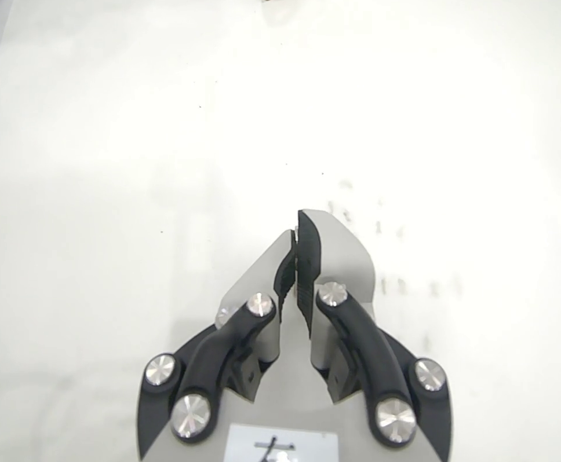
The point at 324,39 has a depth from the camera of 8.0 inches.
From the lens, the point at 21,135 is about 7.2 inches away.
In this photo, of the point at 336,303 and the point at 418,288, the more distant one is the point at 418,288.
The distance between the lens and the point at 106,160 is 6.8 inches.
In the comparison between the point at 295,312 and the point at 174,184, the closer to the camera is the point at 295,312.
